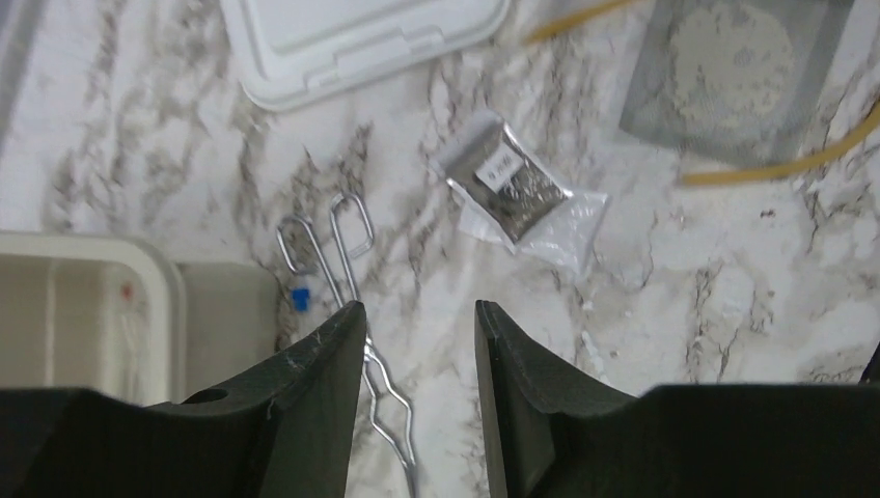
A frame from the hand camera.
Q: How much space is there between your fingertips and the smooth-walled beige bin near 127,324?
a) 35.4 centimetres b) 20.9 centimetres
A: a
